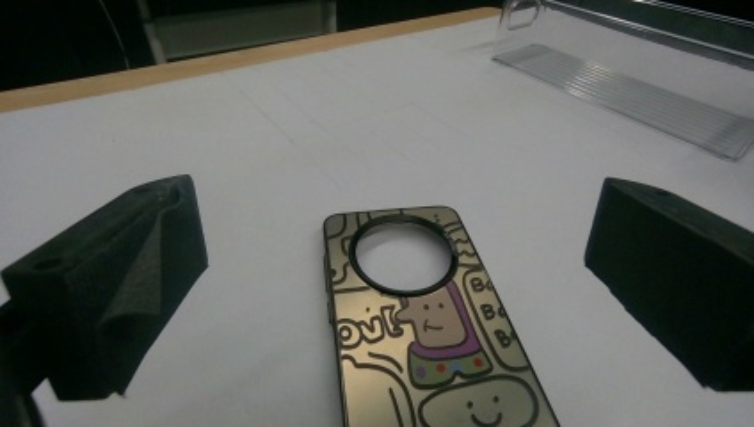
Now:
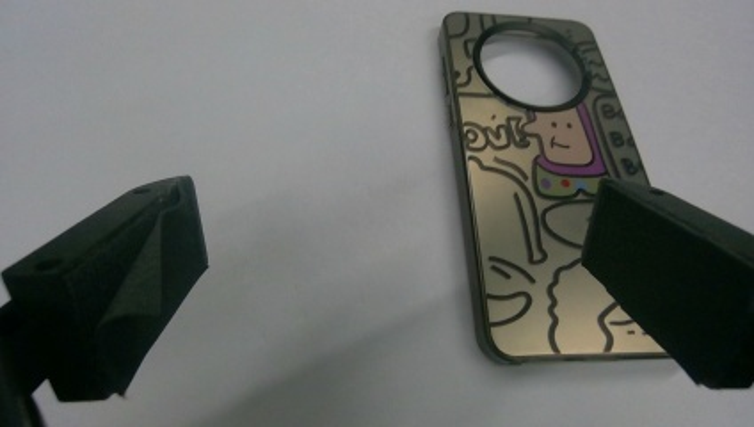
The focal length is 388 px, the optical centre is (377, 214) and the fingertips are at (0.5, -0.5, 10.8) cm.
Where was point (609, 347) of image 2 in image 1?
out of view
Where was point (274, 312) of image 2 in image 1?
out of view
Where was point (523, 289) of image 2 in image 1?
out of view
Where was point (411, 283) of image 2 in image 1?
out of view
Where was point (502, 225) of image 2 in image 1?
out of view
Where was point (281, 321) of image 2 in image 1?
out of view
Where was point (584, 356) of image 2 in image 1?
out of view
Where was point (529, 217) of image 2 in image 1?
[406, 414]
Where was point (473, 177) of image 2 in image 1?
[347, 375]
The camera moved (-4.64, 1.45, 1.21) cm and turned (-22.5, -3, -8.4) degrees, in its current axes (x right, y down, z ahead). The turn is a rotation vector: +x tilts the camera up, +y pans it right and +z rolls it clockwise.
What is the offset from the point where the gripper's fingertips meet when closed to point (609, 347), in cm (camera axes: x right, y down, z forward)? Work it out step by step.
Same point in image 1: out of view, so can't triangulate
Depth by eye ≈ 13.0 cm
Right of the camera = (x - centre x) × depth / focal length = (609 - 377) × 13.0 / 388 = 7.8 cm
Down from the camera = (y - centre y) × depth / focal length = (347 - 214) × 13.0 / 388 = 4.5 cm
Offset = (right, down, depth) - fingertips = (7.8, 4.5, 13.0) - (0.5, -0.5, 10.8) = (7.3, 5.0, 2.2) cm
Between the fingers? no
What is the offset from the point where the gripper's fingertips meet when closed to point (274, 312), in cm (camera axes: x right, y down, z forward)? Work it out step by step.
Same point in image 1: out of view, so can't triangulate
Depth by eye ≈ 13.3 cm
Right of the camera = (x - centre x) × depth / focal length = (274 - 377) × 13.3 / 388 = -3.5 cm
Down from the camera = (y - centre y) × depth / focal length = (312 - 214) × 13.3 / 388 = 3.4 cm
Offset = (right, down, depth) - fingertips = (-3.5, 3.4, 13.3) - (0.5, -0.5, 10.8) = (-4.0, 3.9, 2.5) cm
Between the fingers? no
